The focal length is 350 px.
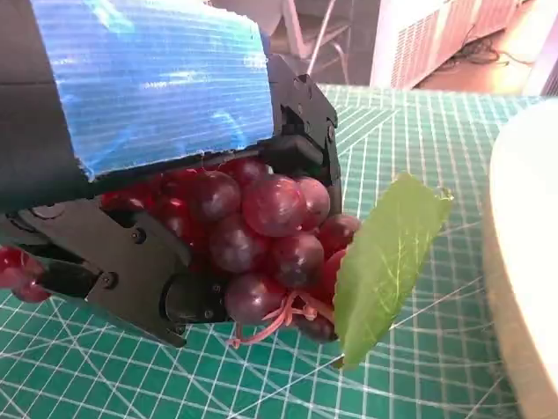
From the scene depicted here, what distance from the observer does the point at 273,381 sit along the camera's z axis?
13.3 centimetres

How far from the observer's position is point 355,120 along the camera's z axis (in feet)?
0.922

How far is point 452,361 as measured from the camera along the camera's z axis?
0.136 meters

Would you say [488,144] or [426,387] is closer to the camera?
[426,387]

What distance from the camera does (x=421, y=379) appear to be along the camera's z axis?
13.1cm

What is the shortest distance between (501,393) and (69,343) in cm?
17.5

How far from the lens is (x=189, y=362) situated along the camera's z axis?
140 millimetres

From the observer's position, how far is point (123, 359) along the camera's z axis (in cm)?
14.2

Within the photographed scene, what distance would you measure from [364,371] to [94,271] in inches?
4.25

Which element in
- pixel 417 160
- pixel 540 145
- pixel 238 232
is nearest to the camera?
pixel 238 232

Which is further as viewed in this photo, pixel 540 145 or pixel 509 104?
pixel 509 104

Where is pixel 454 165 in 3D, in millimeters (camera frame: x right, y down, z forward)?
(117, -29, 230)

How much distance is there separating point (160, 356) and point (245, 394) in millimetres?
40

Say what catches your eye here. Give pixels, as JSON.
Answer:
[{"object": "green leaf", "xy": [384, 270]}]

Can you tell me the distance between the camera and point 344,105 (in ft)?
0.984

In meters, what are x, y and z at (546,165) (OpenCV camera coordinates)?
(0.120, -0.020, 0.154)

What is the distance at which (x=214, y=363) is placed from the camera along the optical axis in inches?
5.48
